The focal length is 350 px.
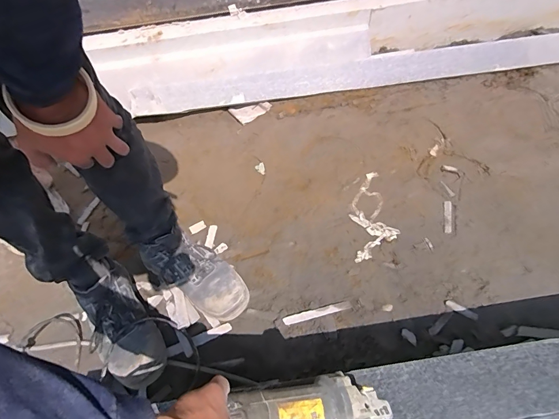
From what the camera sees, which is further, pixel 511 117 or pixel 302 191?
pixel 511 117

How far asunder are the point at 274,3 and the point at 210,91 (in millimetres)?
341

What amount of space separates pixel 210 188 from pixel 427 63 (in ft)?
2.714

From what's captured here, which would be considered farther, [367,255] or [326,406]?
[367,255]

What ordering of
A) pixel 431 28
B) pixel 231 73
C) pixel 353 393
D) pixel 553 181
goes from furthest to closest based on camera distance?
pixel 431 28, pixel 231 73, pixel 553 181, pixel 353 393

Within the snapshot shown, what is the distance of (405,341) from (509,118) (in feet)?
2.710

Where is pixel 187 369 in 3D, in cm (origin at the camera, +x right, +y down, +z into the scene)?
(-18.8, 32.6, 71.0)

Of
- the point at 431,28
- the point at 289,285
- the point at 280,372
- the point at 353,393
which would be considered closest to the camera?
the point at 353,393

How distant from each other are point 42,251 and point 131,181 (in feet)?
0.630

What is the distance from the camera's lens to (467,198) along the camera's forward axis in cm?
92.8

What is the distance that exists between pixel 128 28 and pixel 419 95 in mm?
945

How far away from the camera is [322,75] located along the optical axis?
3.718ft

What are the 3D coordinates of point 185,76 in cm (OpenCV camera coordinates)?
(-29.8, -42.1, 110.5)

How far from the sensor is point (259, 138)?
3.546 ft

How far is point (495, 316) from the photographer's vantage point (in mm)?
774

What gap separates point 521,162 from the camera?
3.241 ft

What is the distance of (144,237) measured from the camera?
715mm

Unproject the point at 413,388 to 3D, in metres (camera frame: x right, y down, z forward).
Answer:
(0.189, 0.253, 0.494)

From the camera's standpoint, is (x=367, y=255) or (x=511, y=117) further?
(x=511, y=117)

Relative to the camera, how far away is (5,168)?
1.699 feet

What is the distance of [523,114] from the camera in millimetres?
1107

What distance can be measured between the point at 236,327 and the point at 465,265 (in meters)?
0.545

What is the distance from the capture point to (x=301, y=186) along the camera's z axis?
969 millimetres
